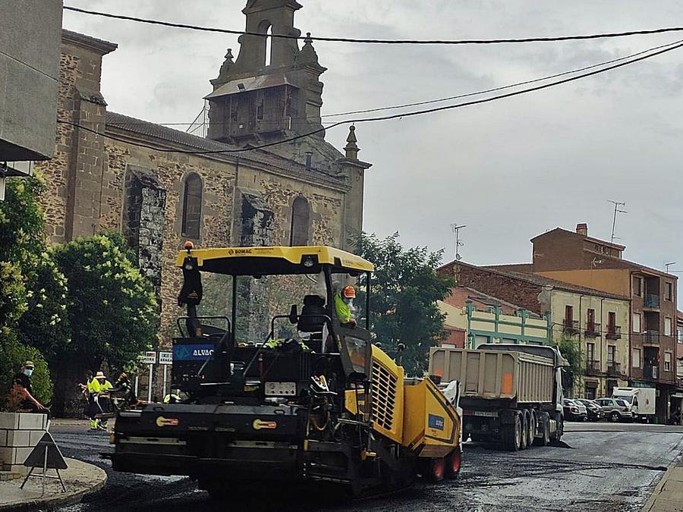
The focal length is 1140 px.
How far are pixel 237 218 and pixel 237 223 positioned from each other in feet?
0.93

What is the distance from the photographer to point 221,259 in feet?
45.6

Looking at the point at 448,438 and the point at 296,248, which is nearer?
the point at 296,248

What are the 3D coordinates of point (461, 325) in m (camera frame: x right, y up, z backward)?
(6.51, -3.81, -62.56)

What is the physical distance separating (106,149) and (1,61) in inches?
1248

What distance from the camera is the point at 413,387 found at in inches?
594

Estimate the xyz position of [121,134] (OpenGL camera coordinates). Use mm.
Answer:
(-8905, 4906, -45922)

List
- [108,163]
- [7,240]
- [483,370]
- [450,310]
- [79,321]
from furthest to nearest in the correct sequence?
1. [450,310]
2. [108,163]
3. [79,321]
4. [483,370]
5. [7,240]

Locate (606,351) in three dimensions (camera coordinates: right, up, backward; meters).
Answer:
(17.83, -6.43, -77.50)

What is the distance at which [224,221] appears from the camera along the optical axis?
50.7 metres

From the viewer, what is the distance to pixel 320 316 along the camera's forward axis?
43.9 ft

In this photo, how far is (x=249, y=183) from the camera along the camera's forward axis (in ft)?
171

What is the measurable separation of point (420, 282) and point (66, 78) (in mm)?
17004

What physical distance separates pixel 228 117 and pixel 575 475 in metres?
49.5

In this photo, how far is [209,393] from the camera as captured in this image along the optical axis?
1328 cm

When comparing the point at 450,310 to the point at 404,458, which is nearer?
the point at 404,458

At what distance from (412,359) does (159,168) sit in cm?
1348

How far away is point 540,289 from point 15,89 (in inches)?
2381

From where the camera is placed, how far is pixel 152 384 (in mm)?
42978

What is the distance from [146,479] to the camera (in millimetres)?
15842

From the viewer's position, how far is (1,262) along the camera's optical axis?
19244mm

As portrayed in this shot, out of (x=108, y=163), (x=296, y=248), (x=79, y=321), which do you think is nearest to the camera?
(x=296, y=248)

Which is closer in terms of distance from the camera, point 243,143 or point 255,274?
point 255,274
